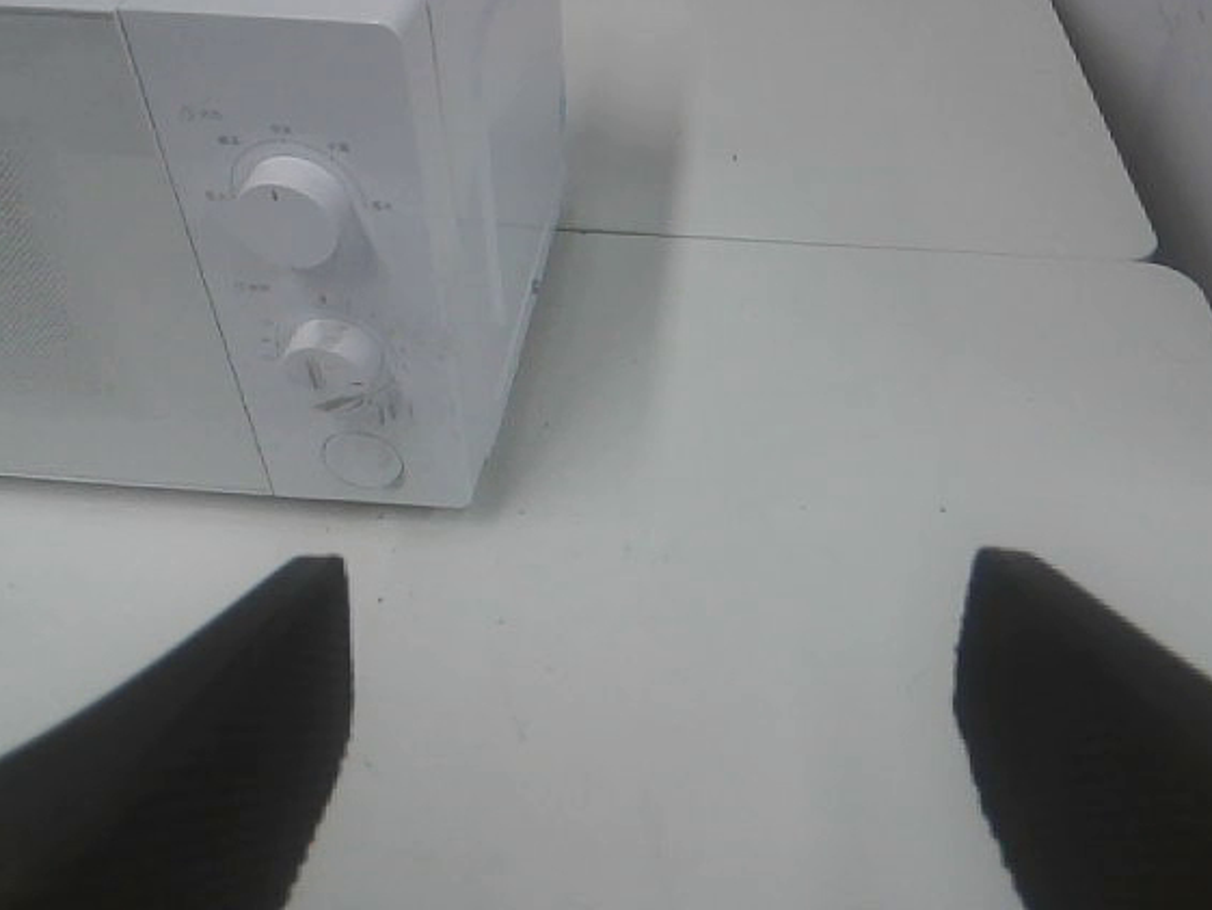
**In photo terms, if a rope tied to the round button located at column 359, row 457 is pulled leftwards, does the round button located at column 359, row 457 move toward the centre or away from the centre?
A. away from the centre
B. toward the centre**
A.

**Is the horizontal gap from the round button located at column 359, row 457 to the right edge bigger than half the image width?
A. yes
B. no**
A.

